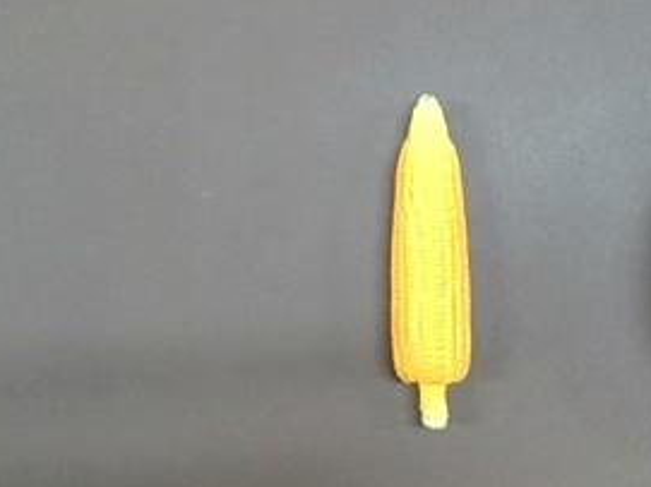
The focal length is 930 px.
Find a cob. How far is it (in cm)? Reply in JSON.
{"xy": [436, 257], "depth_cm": 56.9}
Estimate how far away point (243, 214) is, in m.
0.607
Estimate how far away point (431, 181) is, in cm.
57.1
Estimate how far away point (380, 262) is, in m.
0.609
